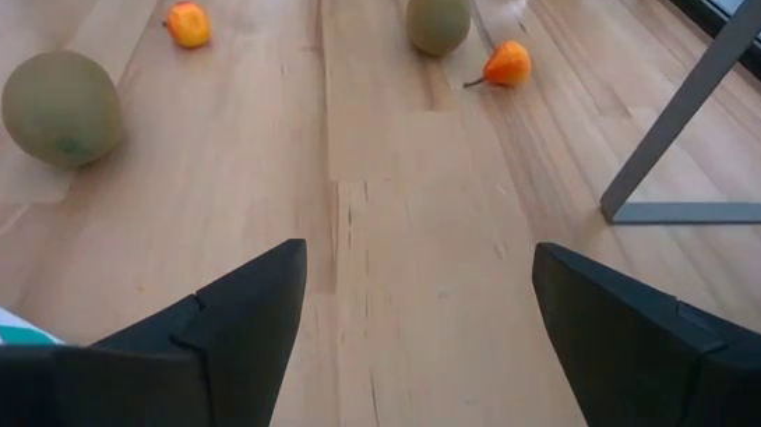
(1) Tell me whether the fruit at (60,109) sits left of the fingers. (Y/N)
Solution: Y
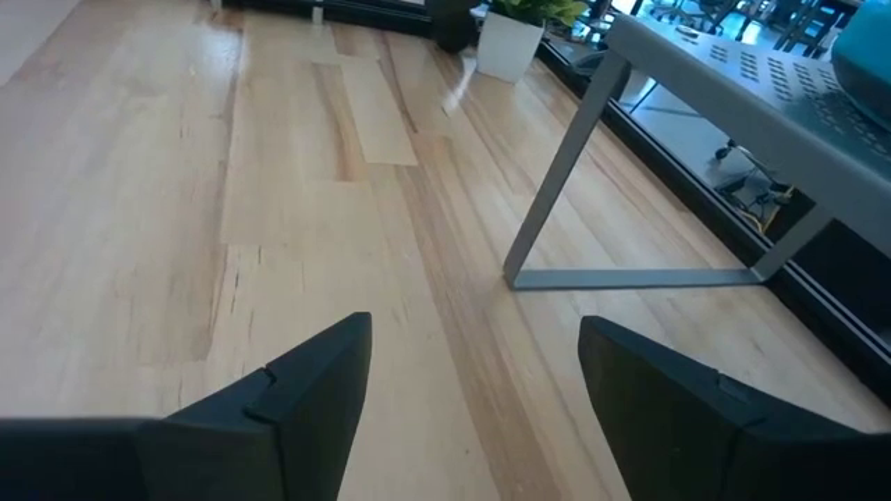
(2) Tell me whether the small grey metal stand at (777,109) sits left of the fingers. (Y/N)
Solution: N
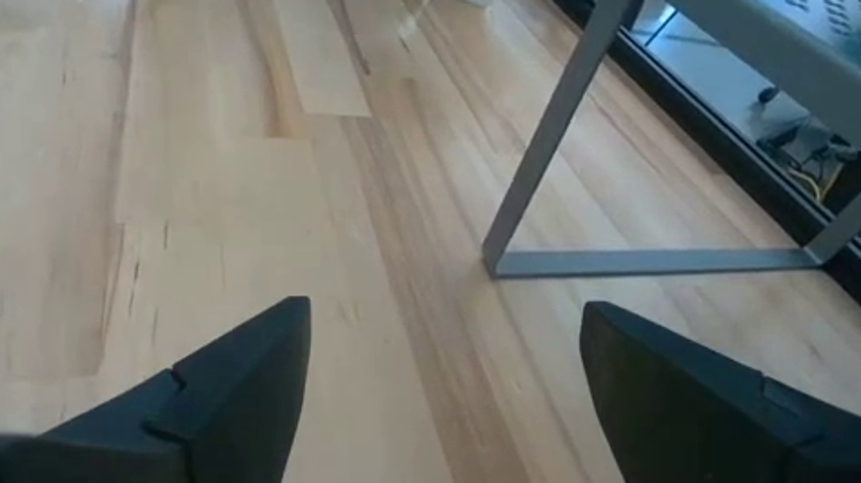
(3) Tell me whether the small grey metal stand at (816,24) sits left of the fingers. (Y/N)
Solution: N
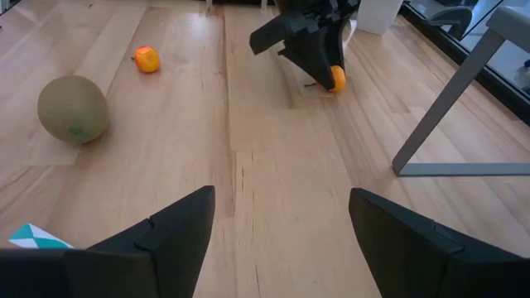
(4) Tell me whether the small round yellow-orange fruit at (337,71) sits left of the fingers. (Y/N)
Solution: N
